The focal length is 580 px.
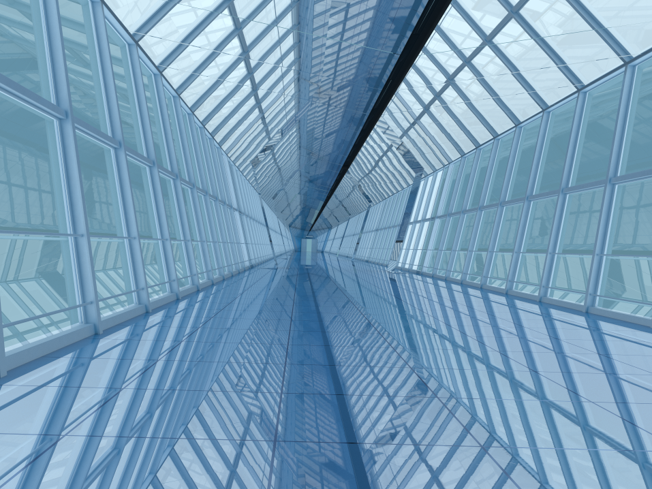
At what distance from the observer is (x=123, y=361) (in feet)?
16.3

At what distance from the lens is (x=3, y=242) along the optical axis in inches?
1188

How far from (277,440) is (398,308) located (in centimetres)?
692

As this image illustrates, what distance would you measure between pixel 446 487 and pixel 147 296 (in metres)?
6.27

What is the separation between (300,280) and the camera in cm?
1685

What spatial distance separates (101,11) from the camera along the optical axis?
8251 mm

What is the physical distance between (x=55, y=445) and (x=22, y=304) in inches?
1141

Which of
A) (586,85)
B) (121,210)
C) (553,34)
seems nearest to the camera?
(553,34)

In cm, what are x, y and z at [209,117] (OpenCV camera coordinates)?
(-337, -354, 1638)

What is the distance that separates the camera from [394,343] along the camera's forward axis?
641 cm

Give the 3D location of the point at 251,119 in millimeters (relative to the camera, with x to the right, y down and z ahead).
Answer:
(-1992, -3232, 15237)

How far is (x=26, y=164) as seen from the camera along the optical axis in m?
30.3

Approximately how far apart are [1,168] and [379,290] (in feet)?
85.8

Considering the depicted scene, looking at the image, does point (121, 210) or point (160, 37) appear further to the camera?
point (121, 210)

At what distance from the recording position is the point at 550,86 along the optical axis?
11714 millimetres

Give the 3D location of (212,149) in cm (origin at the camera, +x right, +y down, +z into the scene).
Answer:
(-398, -323, 2027)

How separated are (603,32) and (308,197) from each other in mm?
28010

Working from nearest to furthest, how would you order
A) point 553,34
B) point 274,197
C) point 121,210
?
point 553,34 → point 274,197 → point 121,210

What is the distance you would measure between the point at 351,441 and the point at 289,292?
938 cm

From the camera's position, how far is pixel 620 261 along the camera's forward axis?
109ft

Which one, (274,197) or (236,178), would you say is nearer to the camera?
(236,178)

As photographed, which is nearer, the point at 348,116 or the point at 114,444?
the point at 114,444

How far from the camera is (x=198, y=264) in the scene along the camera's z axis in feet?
74.7
